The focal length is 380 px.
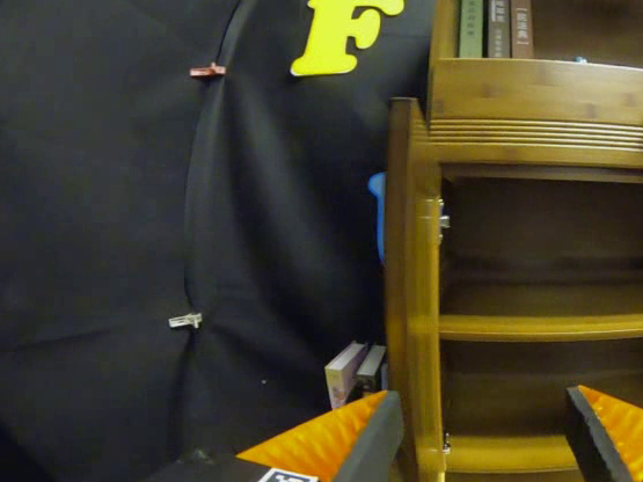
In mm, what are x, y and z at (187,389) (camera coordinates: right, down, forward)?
(-427, 456, 935)

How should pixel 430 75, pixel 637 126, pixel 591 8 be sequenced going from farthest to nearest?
pixel 591 8, pixel 430 75, pixel 637 126

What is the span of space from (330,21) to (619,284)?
107.5 cm

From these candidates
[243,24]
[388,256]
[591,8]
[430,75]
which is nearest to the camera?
[388,256]

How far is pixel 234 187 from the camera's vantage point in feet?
3.260

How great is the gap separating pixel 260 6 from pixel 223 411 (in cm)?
138.3

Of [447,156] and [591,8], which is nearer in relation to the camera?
[447,156]

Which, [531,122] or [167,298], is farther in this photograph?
[167,298]

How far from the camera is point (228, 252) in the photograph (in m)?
1.004

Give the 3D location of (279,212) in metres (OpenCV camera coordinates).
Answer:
(-0.112, -0.080, 0.970)

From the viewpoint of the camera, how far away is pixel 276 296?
1.001 meters

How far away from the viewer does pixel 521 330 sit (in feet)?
1.337

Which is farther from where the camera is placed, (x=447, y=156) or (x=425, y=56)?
(x=425, y=56)

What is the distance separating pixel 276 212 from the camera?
0.972 m

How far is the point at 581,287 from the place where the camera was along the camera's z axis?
1.904ft

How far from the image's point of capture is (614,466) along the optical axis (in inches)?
2.34

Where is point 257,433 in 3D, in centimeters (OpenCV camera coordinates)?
(-27.8, 68.8, 106.3)

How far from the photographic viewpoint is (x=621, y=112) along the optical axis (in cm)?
30.9

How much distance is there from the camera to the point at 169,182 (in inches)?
35.97

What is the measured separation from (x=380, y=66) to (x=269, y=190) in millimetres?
461

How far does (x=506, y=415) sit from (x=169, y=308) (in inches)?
33.26

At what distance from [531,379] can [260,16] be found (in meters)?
1.374

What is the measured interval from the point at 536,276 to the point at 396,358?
67.2 cm
